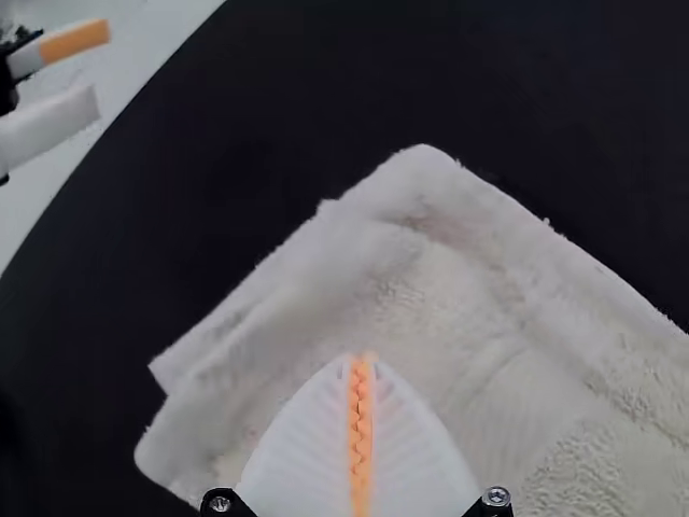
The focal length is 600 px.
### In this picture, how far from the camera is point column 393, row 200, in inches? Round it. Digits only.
11

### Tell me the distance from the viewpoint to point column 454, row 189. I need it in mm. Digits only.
276

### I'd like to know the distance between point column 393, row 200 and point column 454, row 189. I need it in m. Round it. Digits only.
0.03

